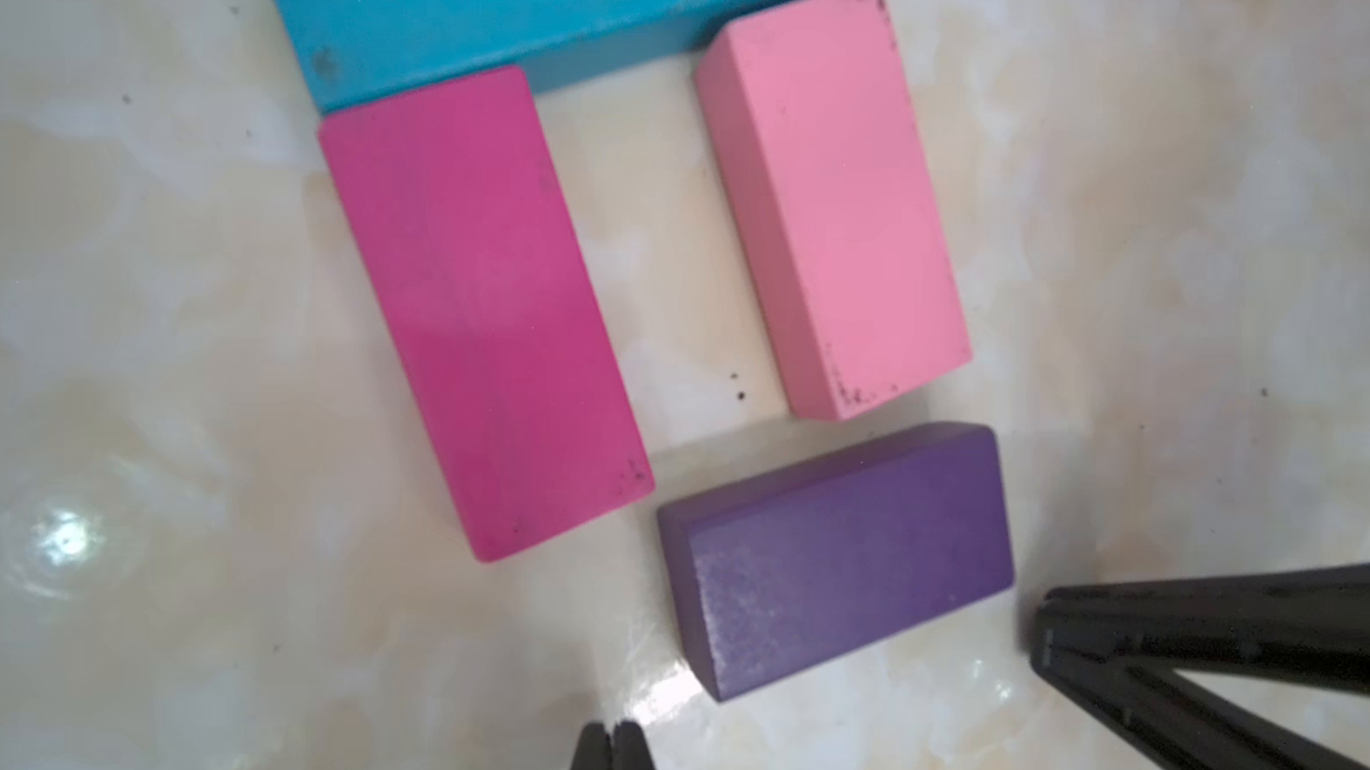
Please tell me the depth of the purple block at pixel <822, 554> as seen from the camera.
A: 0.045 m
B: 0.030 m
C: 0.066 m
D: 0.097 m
D: 0.097 m
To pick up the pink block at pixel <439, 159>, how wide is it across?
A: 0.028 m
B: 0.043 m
A: 0.028 m
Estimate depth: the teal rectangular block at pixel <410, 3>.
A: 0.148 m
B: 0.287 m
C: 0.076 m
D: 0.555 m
C: 0.076 m
